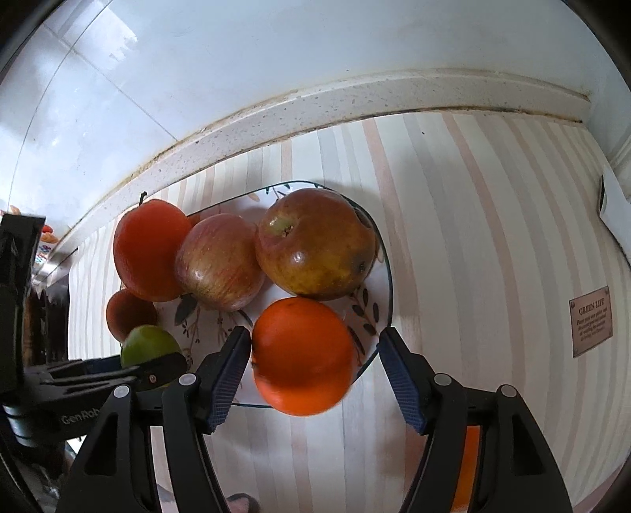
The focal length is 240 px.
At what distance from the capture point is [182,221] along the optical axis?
0.563ft

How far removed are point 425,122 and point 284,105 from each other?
0.444ft

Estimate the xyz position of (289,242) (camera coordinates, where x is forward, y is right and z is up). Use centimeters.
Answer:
(11.8, -1.2, 1.2)

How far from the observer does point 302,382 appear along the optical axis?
9.4 centimetres

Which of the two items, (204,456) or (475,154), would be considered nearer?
(204,456)

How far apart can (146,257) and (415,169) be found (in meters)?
0.221

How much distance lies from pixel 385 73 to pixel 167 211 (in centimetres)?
22.4

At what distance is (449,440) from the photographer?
0.144 feet

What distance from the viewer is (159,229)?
153 millimetres

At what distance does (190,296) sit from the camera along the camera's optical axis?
203 mm

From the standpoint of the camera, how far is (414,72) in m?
0.156

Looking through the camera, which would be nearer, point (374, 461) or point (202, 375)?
point (202, 375)

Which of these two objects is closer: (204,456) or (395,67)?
(204,456)

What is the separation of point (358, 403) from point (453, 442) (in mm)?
116

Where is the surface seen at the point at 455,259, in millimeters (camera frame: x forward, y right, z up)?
(153, 102, 6)

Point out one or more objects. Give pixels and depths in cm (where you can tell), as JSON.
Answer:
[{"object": "speckled stone ledge", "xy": [275, 118], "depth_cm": 20.5}, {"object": "small brown label", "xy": [590, 321]}]

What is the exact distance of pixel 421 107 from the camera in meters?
0.190

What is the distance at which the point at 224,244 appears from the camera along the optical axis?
0.134 meters
